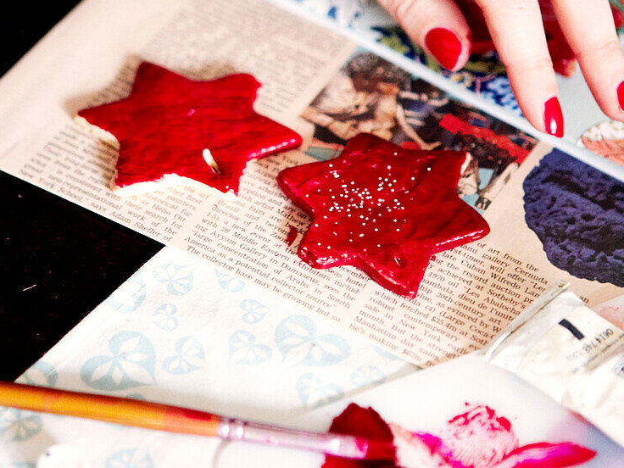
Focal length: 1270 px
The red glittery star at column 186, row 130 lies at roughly 0.429 m from the camera.
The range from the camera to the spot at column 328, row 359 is 0.375 m.
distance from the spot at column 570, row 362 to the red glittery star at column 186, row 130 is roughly 0.149 m
